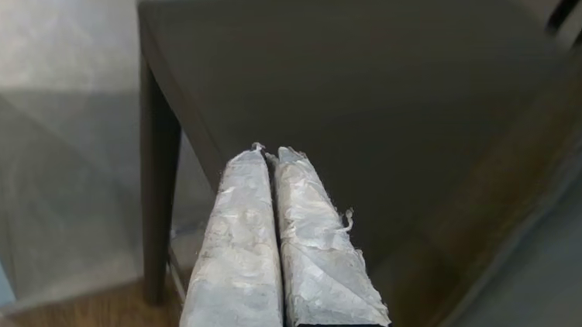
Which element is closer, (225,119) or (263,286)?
(263,286)

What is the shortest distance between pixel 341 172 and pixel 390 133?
0.063 m

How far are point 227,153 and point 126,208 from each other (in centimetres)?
70.8

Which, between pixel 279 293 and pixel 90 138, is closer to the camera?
pixel 279 293

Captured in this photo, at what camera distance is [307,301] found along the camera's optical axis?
88 mm

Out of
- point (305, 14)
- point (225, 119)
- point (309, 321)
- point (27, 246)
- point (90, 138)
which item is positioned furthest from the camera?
point (90, 138)

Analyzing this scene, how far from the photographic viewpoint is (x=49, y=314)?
2.685 feet

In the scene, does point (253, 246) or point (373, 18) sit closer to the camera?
point (253, 246)

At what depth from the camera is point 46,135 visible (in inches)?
43.35

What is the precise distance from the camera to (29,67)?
4.097ft

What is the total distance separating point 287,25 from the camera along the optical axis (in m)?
0.495

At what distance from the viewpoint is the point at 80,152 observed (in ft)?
3.567

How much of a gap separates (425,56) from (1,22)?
1.321 meters

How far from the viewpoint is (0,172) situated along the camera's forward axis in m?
0.969

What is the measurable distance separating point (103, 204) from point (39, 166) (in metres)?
0.179

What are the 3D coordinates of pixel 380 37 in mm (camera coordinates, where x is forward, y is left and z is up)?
(506, -83, 120)

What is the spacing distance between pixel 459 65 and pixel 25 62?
1.158m

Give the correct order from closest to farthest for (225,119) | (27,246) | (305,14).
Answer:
(225,119)
(305,14)
(27,246)

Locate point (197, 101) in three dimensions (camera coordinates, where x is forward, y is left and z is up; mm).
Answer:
(404, 76, 50)

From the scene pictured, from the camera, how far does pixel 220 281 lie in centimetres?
9.3

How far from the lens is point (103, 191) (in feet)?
3.365

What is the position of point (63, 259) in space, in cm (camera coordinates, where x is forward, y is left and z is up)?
(89.7, 42.8, -18.0)

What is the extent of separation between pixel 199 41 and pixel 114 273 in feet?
1.957
